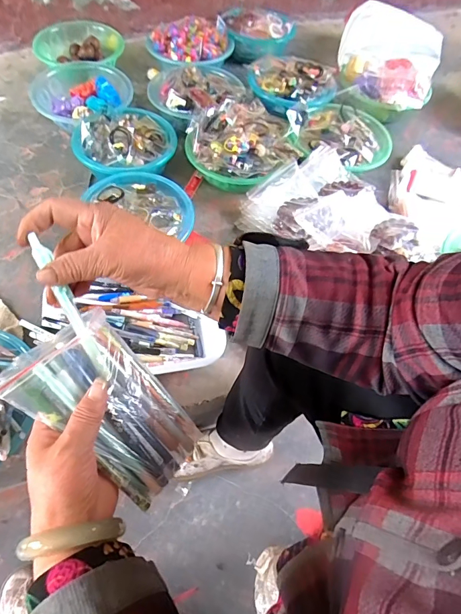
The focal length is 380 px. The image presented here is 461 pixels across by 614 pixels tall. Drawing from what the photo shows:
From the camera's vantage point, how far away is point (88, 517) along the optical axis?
24.9cm

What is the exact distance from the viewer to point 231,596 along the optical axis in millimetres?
632

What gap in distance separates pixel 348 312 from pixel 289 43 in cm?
116.4

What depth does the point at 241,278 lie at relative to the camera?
31.3cm

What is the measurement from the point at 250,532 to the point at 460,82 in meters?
1.451

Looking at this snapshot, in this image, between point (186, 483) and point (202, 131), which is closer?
point (186, 483)

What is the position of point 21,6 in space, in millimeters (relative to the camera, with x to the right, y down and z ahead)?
(-599, -851, 1098)

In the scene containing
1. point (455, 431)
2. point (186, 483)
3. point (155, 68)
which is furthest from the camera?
point (155, 68)

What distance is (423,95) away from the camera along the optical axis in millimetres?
1073

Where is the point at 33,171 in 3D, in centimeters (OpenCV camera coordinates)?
(-46.3, -31.5, 87.7)

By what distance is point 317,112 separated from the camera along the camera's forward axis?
3.271 feet

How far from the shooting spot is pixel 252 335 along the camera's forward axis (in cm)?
34.0

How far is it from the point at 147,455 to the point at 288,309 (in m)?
0.171

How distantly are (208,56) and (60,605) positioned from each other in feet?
4.038

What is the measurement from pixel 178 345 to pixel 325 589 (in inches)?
16.43

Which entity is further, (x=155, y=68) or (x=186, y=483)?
(x=155, y=68)

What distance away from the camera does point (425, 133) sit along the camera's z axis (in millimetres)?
1126

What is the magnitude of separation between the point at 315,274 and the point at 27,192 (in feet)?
2.515

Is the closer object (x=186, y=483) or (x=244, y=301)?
(x=244, y=301)

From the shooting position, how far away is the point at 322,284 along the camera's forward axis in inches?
12.84

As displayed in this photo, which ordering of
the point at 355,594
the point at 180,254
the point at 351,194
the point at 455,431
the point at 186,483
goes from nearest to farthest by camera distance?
the point at 355,594, the point at 455,431, the point at 180,254, the point at 186,483, the point at 351,194

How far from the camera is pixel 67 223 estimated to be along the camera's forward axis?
0.295 m

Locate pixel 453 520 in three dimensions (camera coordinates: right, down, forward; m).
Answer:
(0.118, 0.114, 0.204)
